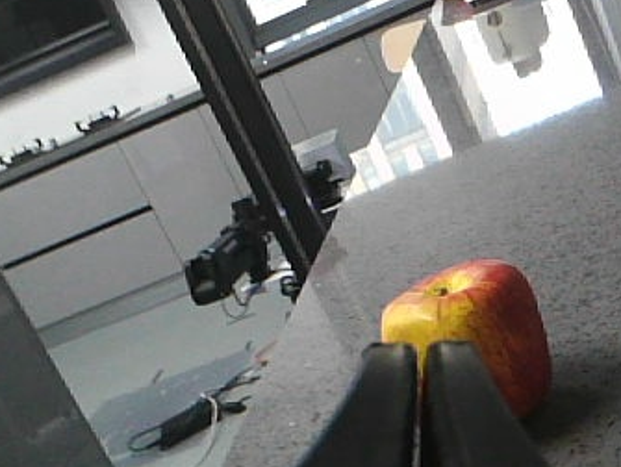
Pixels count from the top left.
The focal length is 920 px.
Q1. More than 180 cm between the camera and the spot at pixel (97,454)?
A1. yes

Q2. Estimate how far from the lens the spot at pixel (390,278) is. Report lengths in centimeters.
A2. 64.4

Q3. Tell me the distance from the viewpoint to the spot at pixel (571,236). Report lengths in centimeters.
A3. 55.6

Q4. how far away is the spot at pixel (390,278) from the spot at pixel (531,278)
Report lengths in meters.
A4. 0.139

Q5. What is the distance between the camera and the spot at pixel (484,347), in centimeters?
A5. 36.2

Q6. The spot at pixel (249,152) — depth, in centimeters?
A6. 225.7

